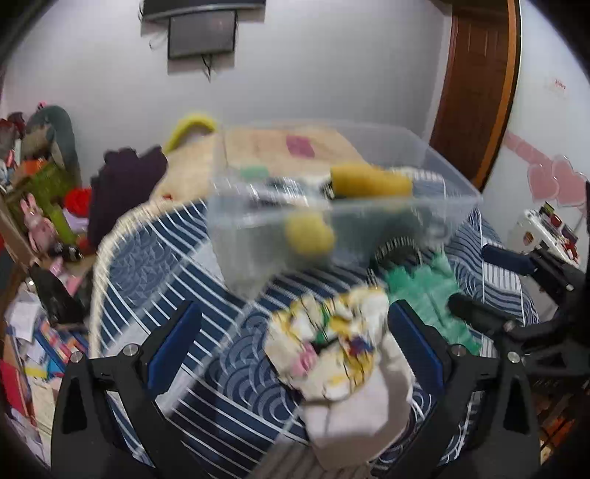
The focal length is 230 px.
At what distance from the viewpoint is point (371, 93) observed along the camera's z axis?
148.0 centimetres

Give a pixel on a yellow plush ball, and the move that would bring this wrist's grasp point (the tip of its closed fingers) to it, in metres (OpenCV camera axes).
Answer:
(307, 234), offset (0.008, -0.037, 0.021)

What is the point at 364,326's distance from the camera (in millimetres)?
118

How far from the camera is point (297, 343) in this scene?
12.9cm

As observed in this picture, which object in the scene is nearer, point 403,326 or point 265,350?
point 403,326

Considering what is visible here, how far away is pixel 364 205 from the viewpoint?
0.14 m

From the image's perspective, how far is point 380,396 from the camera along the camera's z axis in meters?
0.10

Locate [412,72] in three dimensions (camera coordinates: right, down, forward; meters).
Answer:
(1.039, -1.475, 1.405)

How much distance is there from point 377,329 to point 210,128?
152.5cm

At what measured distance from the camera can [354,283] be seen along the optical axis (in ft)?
0.62

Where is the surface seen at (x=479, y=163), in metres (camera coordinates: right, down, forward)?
(1.587, -0.646, 1.397)

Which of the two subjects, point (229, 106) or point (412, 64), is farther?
point (412, 64)

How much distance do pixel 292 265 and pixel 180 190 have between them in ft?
1.47

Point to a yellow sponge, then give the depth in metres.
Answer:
(368, 181), 0.179 metres

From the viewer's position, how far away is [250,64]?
108.9 centimetres

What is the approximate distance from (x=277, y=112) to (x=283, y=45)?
0.50 m

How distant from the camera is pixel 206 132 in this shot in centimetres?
129.0

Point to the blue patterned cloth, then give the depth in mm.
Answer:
(154, 265), 182 mm

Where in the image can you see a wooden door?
(475, 88)

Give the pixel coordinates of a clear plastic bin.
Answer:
[435,198]

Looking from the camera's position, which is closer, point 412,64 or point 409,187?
point 409,187

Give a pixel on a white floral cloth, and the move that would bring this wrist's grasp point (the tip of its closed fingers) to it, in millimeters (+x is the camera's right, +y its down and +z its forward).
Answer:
(343,353), offset (26, 27, -22)

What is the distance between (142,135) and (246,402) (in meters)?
1.59
